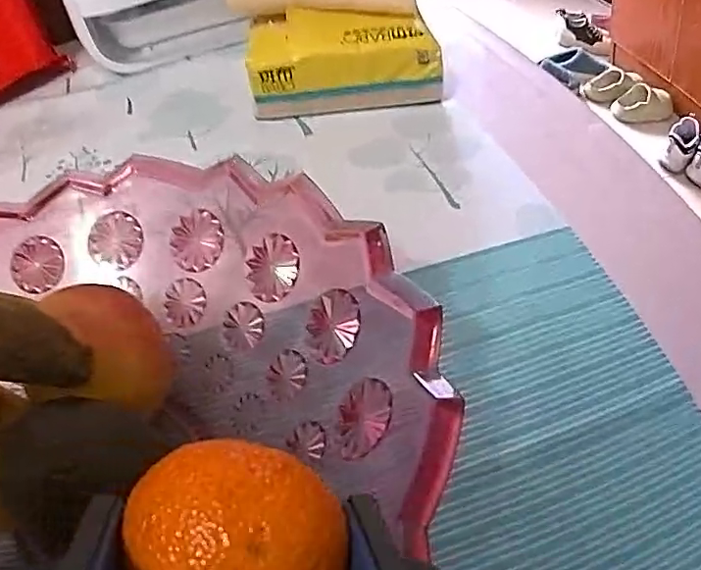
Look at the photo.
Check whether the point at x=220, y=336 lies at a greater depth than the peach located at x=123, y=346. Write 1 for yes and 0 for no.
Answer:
1
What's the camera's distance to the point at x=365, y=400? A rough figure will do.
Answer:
~0.20 metres.
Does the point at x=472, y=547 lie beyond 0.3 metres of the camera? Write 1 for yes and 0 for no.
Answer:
0
